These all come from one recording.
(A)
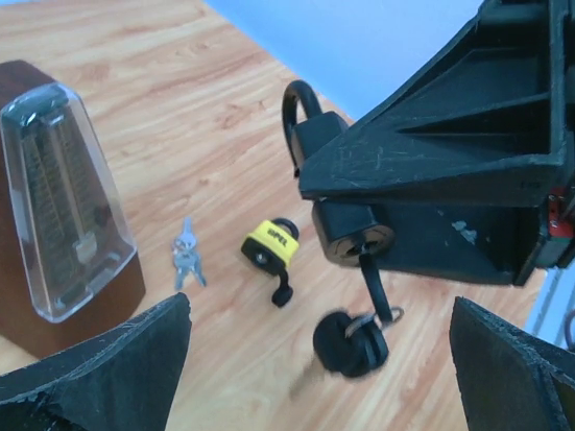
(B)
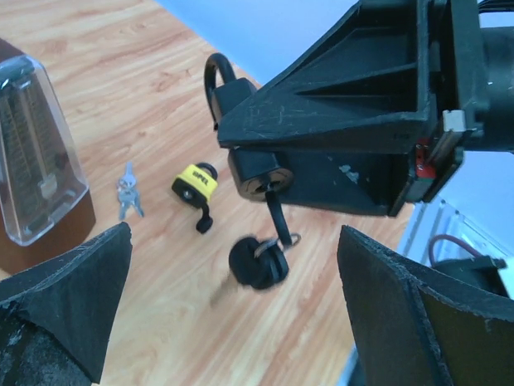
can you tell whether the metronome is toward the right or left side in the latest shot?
left
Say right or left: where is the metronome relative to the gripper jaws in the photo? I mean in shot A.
left
